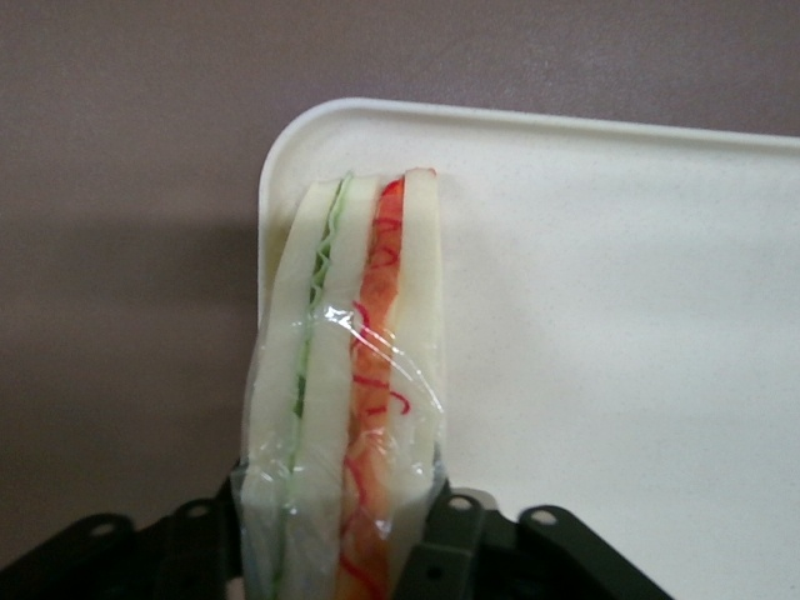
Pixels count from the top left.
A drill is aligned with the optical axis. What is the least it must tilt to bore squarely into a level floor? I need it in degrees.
around 14 deg
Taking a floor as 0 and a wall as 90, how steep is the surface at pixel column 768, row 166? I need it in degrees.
around 2 deg
